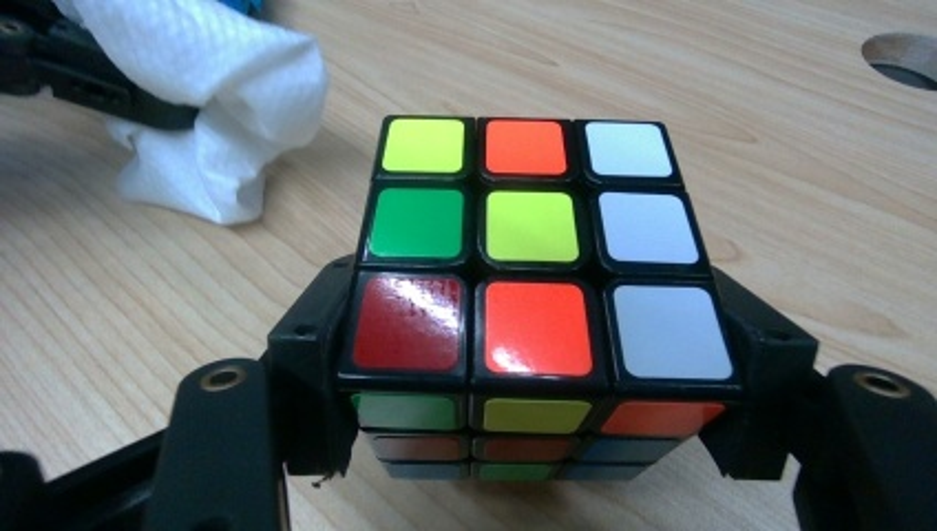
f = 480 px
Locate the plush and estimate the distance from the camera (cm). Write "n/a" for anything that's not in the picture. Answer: n/a
